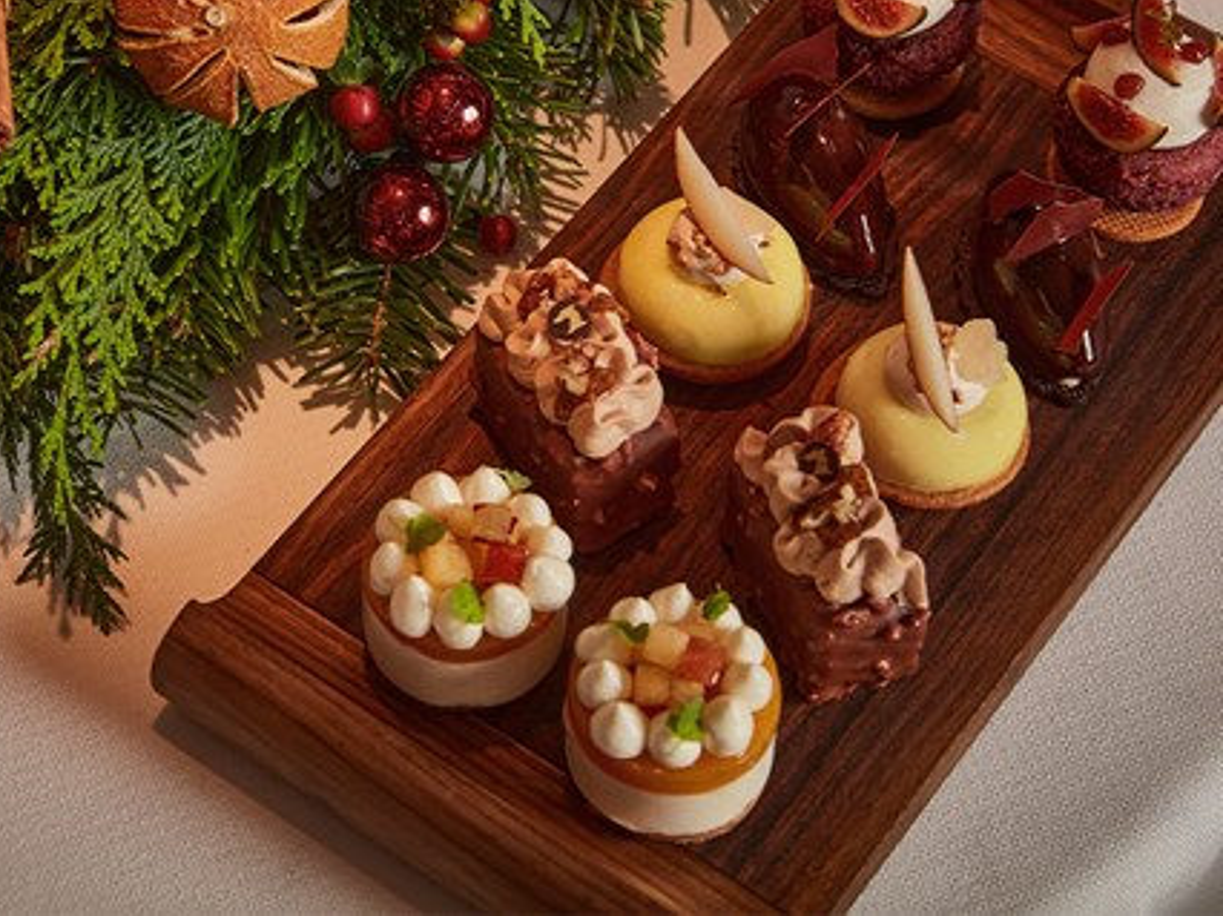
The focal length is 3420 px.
Before I do anything, I need to know how wide the white mousse cake at pixel (x=673, y=716) is. (Unit: cm) Leave out the unit.
4.3
Before I do anything, I need to know how wide the yellow dome cake at pixel (x=713, y=279) is. (Unit: cm) Leave out the unit.
4.0
Before I do anything, I need to know how wide the pastry at pixel (x=822, y=558) is. (Unit: cm) Leave out the unit.
3.5
i need the depth for the yellow dome cake at pixel (x=713, y=279)
(Unit: cm) Leave out the unit.
75.5
What is the true length of the pastry at pixel (x=822, y=558), not its size in pixels? (Unit: cm) Leave out the unit.
5.7
How long do you think the yellow dome cake at pixel (x=713, y=279) is? (Unit: cm) Leave out the unit.
5.6
